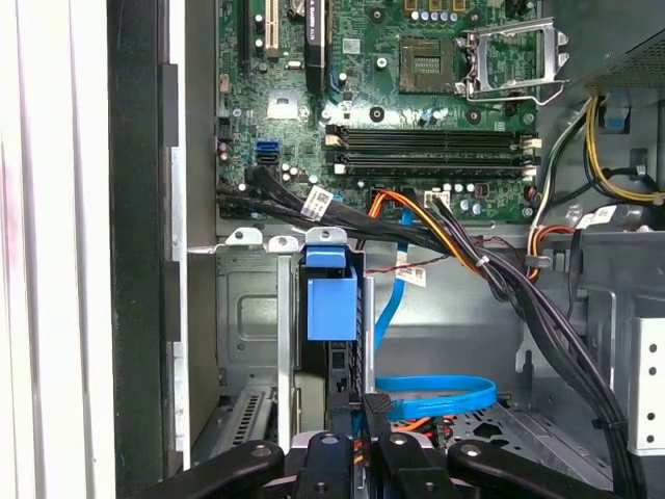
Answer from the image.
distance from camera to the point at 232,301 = 12.8 in
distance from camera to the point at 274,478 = 4.0 in
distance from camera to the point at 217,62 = 12.0 in
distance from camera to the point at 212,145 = 11.5 in
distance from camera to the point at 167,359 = 6.3 in
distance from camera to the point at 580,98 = 12.2 in
